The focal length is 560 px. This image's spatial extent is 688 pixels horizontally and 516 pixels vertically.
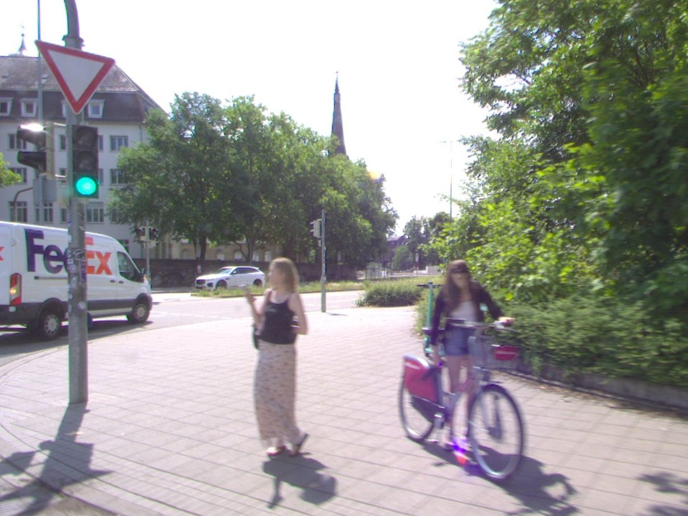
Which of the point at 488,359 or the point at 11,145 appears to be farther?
the point at 11,145

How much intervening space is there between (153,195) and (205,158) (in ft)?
19.4

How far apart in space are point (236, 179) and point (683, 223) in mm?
45914

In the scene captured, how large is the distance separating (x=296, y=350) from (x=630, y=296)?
411cm

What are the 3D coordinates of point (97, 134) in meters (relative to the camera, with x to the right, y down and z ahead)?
(-2.84, -1.37, 6.93)

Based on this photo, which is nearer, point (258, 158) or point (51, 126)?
point (51, 126)

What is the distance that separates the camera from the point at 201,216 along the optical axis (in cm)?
4649

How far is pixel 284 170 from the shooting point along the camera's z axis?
187ft

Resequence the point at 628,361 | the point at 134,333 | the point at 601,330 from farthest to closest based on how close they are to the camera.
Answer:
the point at 134,333 → the point at 601,330 → the point at 628,361

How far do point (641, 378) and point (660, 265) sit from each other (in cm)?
176

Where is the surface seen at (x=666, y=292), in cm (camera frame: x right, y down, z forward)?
(338, 35, 550)

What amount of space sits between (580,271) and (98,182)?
7261mm

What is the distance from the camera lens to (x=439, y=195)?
38.7ft

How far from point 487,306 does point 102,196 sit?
482 centimetres

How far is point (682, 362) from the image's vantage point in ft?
17.0

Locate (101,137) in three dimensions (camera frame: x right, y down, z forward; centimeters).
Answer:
(-274, -132, 682)

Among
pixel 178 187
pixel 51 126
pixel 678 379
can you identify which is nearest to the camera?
pixel 678 379

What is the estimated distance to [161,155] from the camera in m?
49.0

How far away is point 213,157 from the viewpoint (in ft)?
165

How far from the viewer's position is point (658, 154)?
615cm

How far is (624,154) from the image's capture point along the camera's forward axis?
6827 mm

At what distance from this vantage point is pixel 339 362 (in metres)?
8.74

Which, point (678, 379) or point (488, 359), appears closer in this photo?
point (488, 359)
